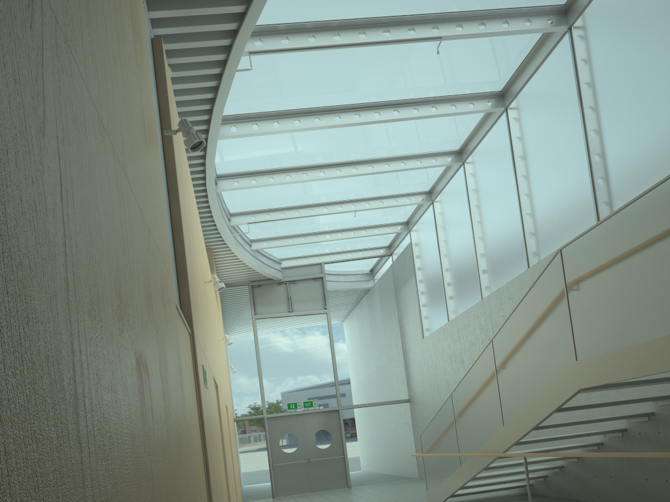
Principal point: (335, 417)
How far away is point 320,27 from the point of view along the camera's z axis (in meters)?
6.31

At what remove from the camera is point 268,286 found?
14723mm

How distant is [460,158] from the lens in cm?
1020

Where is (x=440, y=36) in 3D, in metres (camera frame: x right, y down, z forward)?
(1.25, -4.49, 6.56)

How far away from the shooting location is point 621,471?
267 inches

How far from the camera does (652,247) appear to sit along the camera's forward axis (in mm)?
3828

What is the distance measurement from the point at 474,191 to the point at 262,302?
655cm

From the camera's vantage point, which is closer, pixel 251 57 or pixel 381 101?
pixel 251 57

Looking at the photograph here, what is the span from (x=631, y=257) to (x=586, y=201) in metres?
3.38

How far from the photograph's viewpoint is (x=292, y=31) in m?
6.28

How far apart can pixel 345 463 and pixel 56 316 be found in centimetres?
1387

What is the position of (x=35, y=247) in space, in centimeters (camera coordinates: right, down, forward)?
(-43, -24, 79)

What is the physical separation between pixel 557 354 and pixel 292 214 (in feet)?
25.6

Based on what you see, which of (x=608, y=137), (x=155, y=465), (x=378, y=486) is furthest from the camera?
(x=378, y=486)

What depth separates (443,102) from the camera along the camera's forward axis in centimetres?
837

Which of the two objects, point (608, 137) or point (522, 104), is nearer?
point (608, 137)

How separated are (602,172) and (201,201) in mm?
6098

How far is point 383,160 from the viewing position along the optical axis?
9.95 metres

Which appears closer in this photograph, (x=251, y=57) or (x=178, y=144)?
(x=178, y=144)

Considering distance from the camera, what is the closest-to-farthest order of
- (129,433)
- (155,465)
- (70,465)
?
(70,465)
(129,433)
(155,465)

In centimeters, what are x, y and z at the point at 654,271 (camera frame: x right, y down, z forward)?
(221, -101, 384)

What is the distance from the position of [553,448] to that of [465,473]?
1.20 m

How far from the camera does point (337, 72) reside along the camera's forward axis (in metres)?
7.23
